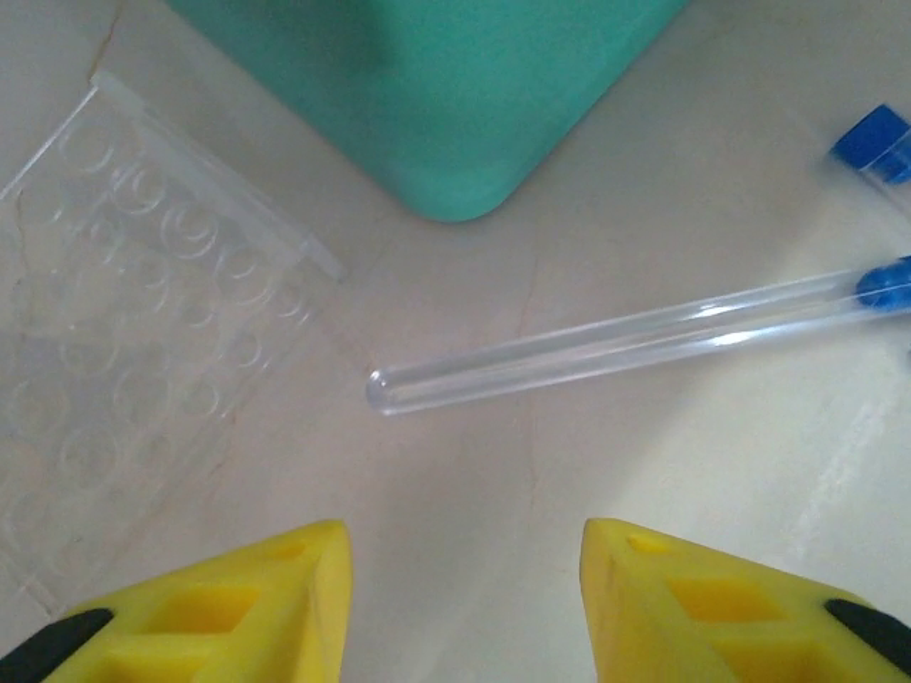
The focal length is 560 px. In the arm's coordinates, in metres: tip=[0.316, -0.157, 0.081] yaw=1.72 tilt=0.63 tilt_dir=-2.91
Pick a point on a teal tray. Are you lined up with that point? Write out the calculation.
Teal tray: at (447, 98)
Spot straight below the gripper: (480, 505)
Error right in the picture ≈ -0.002 m
Error up in the picture ≈ 0.080 m
Picture right, in the arm's axes = (cos(yaw), sin(yaw)) = (cos(1.72), sin(1.72)) = (-0.149, 0.989)
Picture up, in the arm's axes = (-sin(yaw), cos(yaw)) = (-0.989, -0.149)
Move = error right · picture right + error up · picture up = -0.002 · (-0.149, 0.989) + 0.080 · (-0.989, -0.149) = (-0.079, -0.014) m
New position = tip + move = (0.316, -0.157) + (-0.079, -0.014) = (0.237, -0.171) m
Distance to move = √((-0.079)² + (-0.014)²) = 0.080 m
Lined up (within 0.02 m)? 0.080 ≥ 0.02, so no
